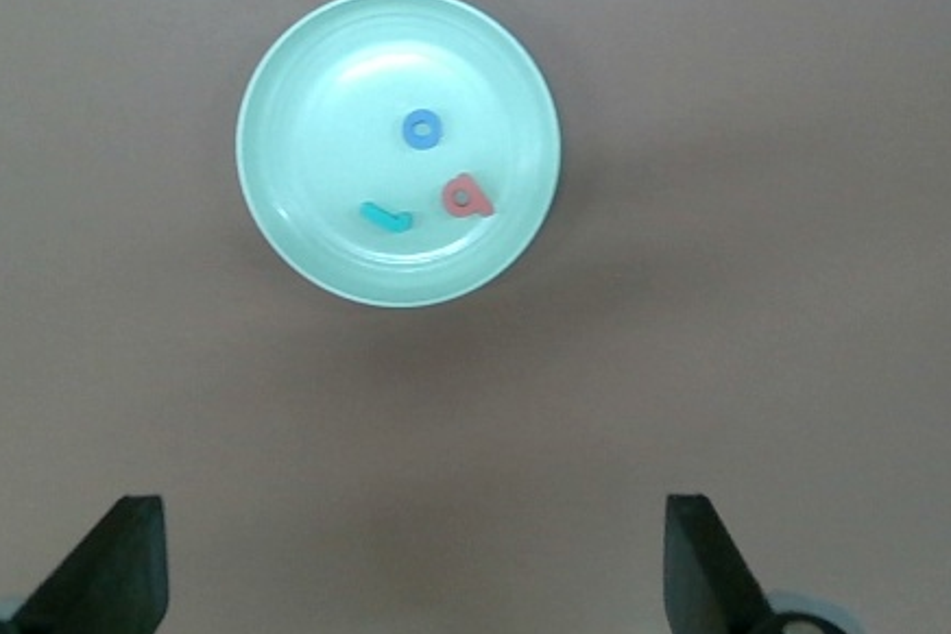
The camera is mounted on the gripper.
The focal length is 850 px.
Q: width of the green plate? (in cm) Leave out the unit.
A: 19.7
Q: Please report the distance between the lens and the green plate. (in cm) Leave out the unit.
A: 53.7
